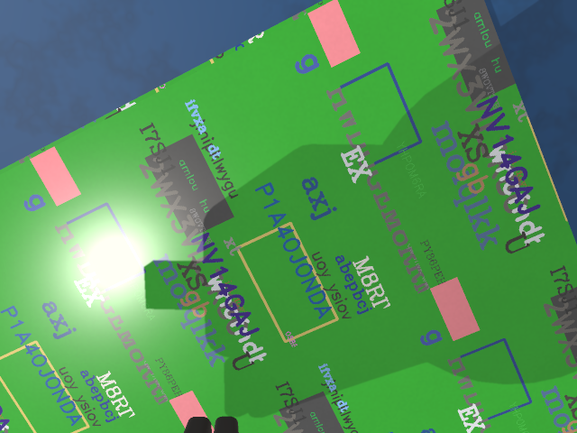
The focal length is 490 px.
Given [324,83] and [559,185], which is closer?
[324,83]

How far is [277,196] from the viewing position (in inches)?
3.95

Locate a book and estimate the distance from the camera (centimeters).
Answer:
(266, 255), 10.3 centimeters

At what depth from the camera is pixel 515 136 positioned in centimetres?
9.9

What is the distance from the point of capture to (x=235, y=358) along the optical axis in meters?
0.11

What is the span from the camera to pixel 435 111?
0.319 ft

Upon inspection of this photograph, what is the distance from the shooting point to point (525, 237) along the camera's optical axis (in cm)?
10.3

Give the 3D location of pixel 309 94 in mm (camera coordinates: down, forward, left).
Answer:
(-24, 96, -4)

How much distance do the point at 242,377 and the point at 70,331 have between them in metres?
0.04

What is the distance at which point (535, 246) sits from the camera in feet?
0.34

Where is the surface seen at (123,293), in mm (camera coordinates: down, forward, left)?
(17, 105, 36)

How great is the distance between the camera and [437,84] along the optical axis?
0.316ft

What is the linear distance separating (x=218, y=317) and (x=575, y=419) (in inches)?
3.23

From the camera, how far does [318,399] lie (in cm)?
11.0

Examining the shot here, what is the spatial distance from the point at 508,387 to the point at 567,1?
0.09 meters

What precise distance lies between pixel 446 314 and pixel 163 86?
0.08m
